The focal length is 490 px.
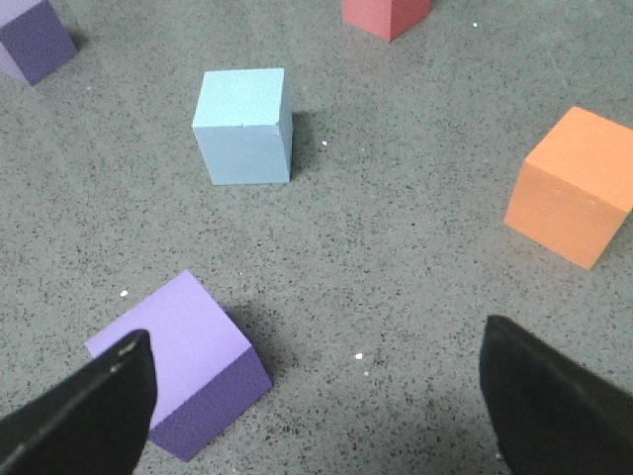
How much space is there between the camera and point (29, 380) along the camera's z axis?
301 mm

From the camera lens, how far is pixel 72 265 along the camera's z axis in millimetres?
348

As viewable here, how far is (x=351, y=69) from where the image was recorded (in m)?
0.448

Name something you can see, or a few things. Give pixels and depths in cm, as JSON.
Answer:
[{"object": "orange cube", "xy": [571, 187], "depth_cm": 27.4}, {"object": "purple cube", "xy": [183, 361], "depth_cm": 23.4}]

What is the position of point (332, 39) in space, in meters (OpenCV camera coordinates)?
(0.019, -0.183, 0.479)

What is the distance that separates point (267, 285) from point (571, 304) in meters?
0.188

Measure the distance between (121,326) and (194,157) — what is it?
186 mm

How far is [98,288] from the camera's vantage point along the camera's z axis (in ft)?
1.098

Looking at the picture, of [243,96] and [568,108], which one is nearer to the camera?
[243,96]

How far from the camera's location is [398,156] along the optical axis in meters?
0.381

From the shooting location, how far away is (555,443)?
85 mm

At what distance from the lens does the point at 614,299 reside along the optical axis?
0.971ft

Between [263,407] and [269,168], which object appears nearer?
[263,407]

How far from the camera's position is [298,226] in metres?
0.350

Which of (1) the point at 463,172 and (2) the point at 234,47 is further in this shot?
(2) the point at 234,47

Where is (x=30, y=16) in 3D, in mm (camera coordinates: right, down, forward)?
(-258, -191, 447)

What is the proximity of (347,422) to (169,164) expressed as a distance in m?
0.245

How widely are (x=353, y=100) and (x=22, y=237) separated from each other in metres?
0.284
